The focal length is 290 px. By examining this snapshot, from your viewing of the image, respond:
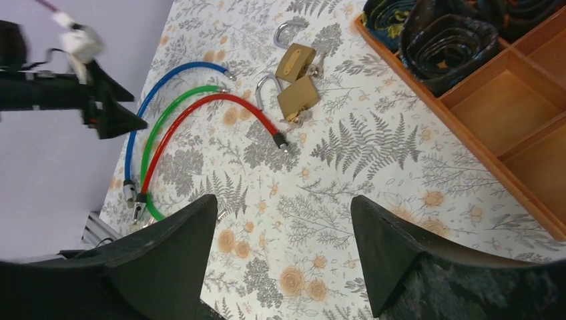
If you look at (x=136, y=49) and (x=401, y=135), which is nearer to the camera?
(x=401, y=135)

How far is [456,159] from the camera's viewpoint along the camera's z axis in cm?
34.2

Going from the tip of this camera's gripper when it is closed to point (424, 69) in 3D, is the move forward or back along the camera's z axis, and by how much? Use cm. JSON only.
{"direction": "forward", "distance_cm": 17.8}

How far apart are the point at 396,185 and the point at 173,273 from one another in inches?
13.09

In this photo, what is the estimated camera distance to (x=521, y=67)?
298 millimetres

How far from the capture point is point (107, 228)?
0.734 meters

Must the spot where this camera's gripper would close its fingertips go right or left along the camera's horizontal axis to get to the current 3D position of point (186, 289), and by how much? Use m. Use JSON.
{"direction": "left", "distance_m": 0.035}

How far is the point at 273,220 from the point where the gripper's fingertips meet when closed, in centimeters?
32.3

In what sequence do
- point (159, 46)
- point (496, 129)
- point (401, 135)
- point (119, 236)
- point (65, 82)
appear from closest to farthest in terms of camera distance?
point (496, 129)
point (401, 135)
point (65, 82)
point (119, 236)
point (159, 46)

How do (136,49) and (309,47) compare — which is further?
(136,49)

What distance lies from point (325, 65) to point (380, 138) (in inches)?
6.38

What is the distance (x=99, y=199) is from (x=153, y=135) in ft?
0.990

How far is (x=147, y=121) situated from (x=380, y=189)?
616 mm

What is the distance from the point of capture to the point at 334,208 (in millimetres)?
413

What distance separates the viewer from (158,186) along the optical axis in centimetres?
65.2

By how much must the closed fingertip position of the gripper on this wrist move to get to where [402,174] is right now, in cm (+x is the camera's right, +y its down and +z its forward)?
(15.2, -0.4, 22.2)

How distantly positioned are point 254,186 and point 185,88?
13.16 inches

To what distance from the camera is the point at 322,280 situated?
398 millimetres

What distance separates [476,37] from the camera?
30.4cm

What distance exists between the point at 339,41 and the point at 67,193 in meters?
0.770

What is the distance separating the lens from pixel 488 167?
0.314 m

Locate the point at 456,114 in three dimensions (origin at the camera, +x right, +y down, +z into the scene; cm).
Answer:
(20.7, -5.9, 34.6)

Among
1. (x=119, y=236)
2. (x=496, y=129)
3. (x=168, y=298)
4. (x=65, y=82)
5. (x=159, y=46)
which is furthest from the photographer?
(x=159, y=46)

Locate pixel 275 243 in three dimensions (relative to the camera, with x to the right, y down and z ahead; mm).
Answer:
(-16, 125, 453)

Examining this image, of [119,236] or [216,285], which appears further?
[119,236]

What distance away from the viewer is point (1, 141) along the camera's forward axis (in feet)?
2.068

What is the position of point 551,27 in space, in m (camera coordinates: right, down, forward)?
(0.269, -0.138, 0.290)
